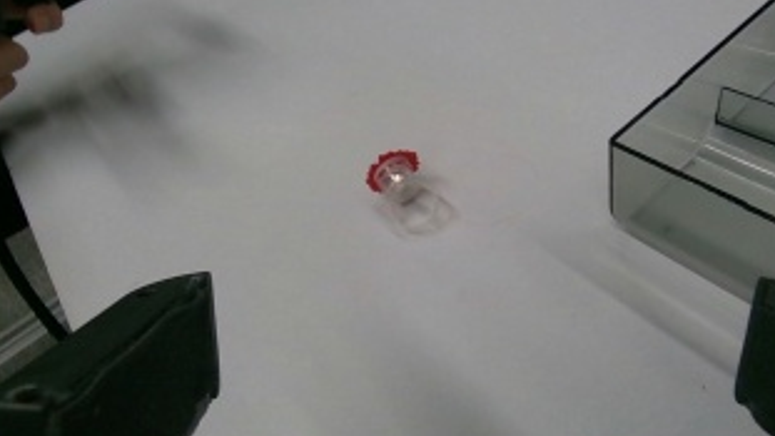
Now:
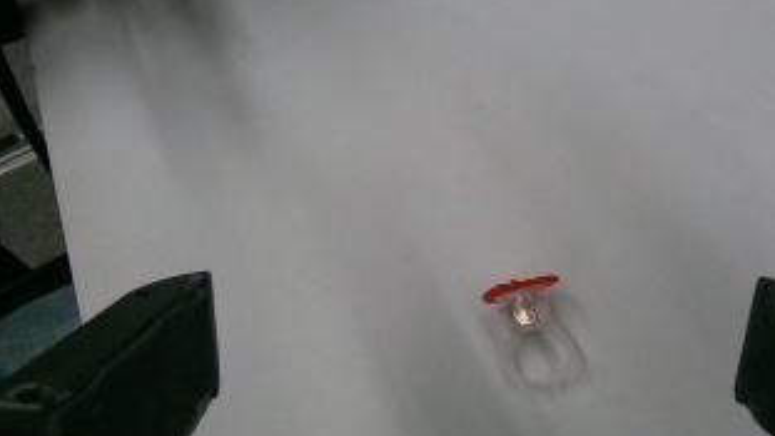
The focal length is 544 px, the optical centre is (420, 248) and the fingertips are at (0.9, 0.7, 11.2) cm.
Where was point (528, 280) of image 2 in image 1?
[391, 153]
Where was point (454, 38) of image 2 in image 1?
[330, 62]
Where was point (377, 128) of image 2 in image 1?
[283, 125]
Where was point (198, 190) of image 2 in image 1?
[153, 202]
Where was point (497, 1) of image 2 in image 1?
[356, 34]
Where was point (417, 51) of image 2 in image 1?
[304, 75]
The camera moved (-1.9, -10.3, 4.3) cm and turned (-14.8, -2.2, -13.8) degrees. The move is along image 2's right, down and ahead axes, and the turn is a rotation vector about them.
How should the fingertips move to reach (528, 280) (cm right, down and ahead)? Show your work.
Same point in image 1: (391, 153)
Lens distortion: small
Without the rotation = (391, 153) rotated by (14.8, 2.2, 13.8) degrees = (454, -3)
Disparity in y = -3 - 280 = -283 px
Pixels from centre = -3 - 248 = -251 px
Depth = (focal length * move down - pixels from centre * move ahead) / disparity = (544 * (-10.3) - (-251) * 4.3) / (-283) = (-5603.2 - (-1079.3)) / (-283) = -4523.9 / (-283) = 16.0 cm
Right of the camera = (x - centre x) * depth / focal length = (528 - 420) * 16.0 / 544 = 3.2 cm
Down from the camera = (y - centre y) * depth / focal length = (280 - 248) * 16.0 / 544 = 0.9 cm
From the fingertips = (right, down, depth) - fingertips = (3.2, 0.9, 16.0) - (0.9, 0.7, 11.2) = (2.3, 0.2, 4.8) cm
Is that point where the fingertips would close? no
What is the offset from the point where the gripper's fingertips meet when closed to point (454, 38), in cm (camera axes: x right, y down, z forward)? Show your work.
Same point in image 1: (330, 62)
Lens distortion: small
Without the rotation = (330, 62) rotated by (14.8, 2.2, 13.8) degrees = (412, -129)
Disparity in y = -129 - 38 = -167 px
Pixels from centre = -129 - 248 = -377 px
Depth = (focal length * move down - pixels from centre * move ahead) / disparity = (544 * (-10.3) - (-377) * 4.3) / (-167) = (-5603.2 - (-1621.1)) / (-167) = -3982.1 / (-167) = 23.8 cm
Right of the camera = (x - centre x) * depth / focal length = (454 - 420) * 23.8 / 544 = 1.5 cm
Down from the camera = (y - centre y) * depth / focal length = (38 - 248) * 23.8 / 544 = -9.2 cm
From the fingertips = (right, down, depth) - fingertips = (1.5, -9.2, 23.8) - (0.9, 0.7, 11.2) = (0.6, -9.9, 12.6) cm
Is that point where the fingertips would close? no
